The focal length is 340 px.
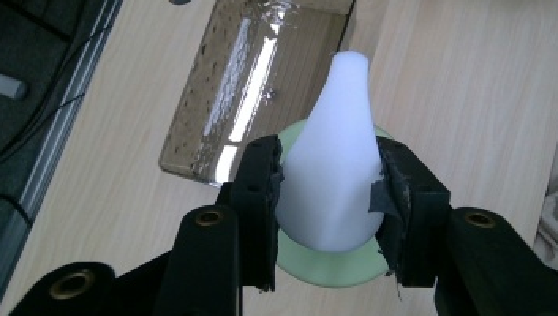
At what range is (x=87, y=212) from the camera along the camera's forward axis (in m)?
0.476

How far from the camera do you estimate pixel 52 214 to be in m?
0.487

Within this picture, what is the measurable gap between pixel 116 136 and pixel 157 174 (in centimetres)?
8.4

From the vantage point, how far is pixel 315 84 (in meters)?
0.432

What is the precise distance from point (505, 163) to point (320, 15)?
28.8cm

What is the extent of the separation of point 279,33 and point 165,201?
0.873 ft

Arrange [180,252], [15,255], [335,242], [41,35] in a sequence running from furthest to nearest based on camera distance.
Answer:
[41,35] → [15,255] → [335,242] → [180,252]

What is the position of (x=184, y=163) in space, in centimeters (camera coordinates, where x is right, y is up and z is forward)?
(-11.7, -0.7, 43.1)

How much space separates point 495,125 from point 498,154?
0.033m

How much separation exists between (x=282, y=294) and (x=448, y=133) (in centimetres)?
27.3

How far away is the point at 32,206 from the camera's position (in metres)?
1.227

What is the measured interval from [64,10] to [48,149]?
532mm

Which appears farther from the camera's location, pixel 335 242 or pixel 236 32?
pixel 236 32

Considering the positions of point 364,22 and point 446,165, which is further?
point 364,22

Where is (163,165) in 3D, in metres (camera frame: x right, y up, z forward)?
(-0.127, -0.008, 0.384)

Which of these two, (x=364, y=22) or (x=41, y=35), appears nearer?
(x=364, y=22)

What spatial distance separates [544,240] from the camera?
1.316 ft

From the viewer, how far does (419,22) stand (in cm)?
41.7

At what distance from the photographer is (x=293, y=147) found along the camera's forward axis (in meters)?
0.104

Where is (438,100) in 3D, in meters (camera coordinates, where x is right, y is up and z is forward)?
(0.191, 0.069, 0.400)

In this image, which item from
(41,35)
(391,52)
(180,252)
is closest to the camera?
(180,252)

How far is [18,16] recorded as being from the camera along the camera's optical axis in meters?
1.346

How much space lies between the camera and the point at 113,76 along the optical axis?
1.624 feet
